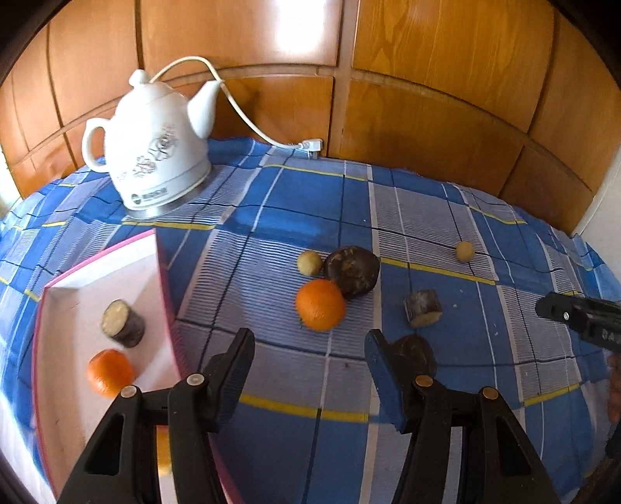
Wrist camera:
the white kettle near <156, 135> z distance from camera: 20 cm.
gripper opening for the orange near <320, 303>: 3 cm.
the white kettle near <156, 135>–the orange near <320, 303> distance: 25 cm.
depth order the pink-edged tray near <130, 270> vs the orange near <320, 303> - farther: The pink-edged tray.
